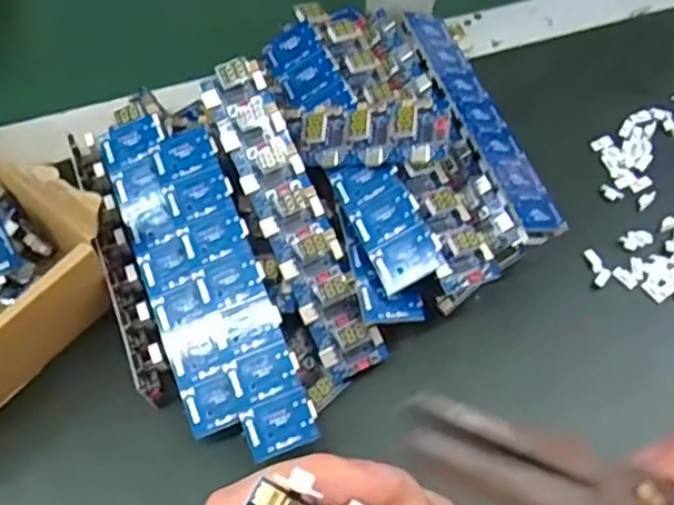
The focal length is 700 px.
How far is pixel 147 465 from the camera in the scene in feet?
1.019

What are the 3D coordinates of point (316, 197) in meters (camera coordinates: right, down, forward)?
(-0.009, -0.025, 0.317)

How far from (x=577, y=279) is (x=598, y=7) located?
20.5cm

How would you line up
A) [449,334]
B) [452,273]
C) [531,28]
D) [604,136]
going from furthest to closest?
[531,28]
[604,136]
[449,334]
[452,273]

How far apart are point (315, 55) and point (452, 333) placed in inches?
6.02

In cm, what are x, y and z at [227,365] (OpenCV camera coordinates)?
(-4.6, 4.8, 29.4)

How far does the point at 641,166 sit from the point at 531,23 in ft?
0.405

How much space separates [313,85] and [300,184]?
0.183 ft

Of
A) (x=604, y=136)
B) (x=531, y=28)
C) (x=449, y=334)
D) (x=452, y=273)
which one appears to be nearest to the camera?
(x=452, y=273)

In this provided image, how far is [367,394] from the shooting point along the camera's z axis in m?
0.319

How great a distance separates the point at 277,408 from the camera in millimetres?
288

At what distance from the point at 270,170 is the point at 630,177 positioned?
0.652 ft

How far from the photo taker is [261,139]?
1.040 ft

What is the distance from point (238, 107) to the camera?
0.318 metres

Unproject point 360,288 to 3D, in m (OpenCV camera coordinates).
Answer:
(0.010, 0.016, 0.304)

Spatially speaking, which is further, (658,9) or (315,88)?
(658,9)

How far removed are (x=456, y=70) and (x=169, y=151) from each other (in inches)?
5.99

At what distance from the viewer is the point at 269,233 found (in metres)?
0.312

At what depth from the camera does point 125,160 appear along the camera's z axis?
0.327 m

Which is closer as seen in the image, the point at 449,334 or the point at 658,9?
the point at 449,334

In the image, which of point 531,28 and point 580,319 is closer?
point 580,319

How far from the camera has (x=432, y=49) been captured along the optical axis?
0.366m

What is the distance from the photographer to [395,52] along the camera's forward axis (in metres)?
0.364
